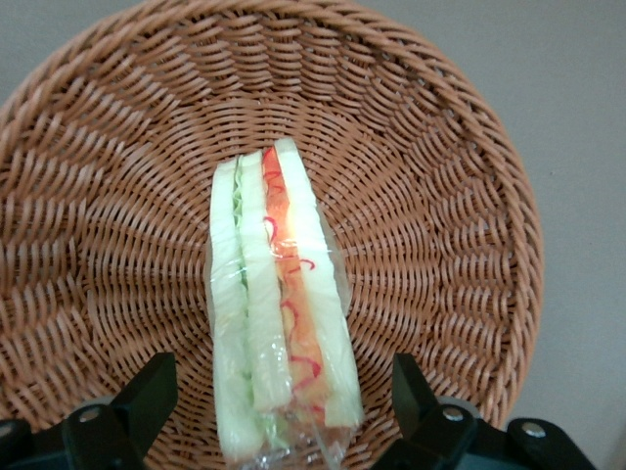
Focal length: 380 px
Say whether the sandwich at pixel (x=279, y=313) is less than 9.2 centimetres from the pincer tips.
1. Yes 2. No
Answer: 1. Yes
